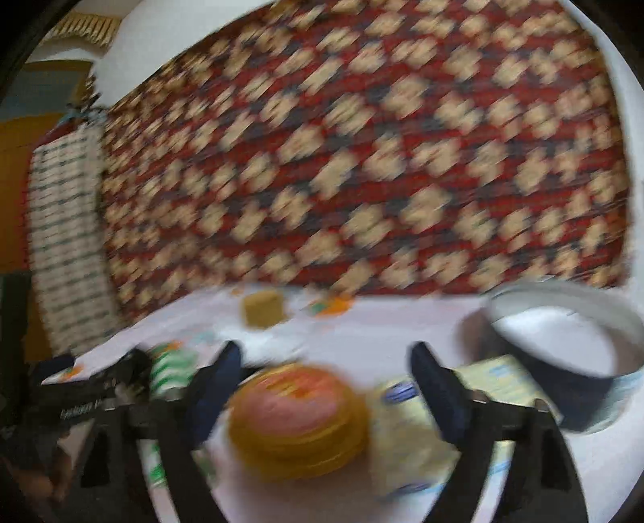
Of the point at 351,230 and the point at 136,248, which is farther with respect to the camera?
the point at 136,248

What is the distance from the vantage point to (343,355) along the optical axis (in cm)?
32.5

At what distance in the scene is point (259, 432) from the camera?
144 millimetres

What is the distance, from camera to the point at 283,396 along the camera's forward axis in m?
0.18

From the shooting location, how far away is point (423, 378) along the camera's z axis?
9.2 cm

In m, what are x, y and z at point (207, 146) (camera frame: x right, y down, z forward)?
(-0.272, -0.304, 0.470)

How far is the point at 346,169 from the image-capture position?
1.336 feet

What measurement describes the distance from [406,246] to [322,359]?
0.25 meters

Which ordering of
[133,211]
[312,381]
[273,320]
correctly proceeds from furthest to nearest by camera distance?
[133,211], [273,320], [312,381]

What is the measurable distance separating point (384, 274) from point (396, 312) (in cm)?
7.7

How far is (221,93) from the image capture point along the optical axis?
17.17 inches

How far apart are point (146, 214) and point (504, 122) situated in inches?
36.60

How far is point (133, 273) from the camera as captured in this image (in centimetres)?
72.8

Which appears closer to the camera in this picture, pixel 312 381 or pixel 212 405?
pixel 212 405

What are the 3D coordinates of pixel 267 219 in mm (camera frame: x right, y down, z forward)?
(-117, -117, 483)

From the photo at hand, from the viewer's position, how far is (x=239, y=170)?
0.47 m

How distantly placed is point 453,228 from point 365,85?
1.001 ft

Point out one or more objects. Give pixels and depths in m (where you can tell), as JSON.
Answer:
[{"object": "orange cushion", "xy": [298, 419], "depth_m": 0.156}, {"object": "pale yellow packet", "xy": [483, 386]}, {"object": "tan block", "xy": [263, 307], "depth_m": 0.409}, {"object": "white-and-dark round basket", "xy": [563, 342]}]
